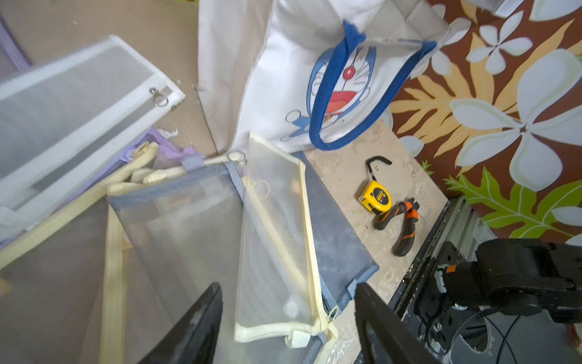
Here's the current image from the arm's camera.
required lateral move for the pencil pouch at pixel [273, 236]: Left.
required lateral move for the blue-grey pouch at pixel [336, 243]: Right.
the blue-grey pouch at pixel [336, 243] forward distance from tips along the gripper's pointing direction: 18.6 cm.
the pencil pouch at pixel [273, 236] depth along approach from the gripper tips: 13.5 cm.
